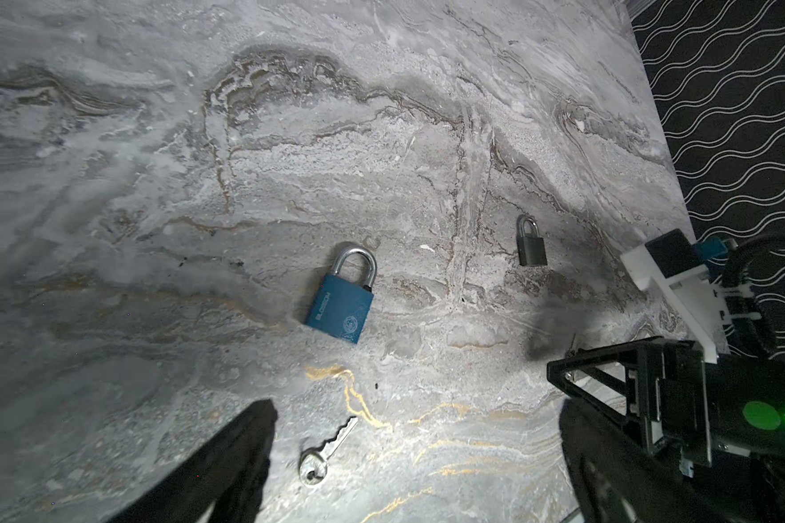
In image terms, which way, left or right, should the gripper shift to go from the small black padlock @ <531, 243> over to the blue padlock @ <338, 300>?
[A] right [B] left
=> B
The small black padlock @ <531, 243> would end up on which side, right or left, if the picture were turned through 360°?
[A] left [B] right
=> B
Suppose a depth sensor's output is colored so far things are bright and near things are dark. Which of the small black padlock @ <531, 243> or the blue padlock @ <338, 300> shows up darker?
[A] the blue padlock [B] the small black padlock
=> A
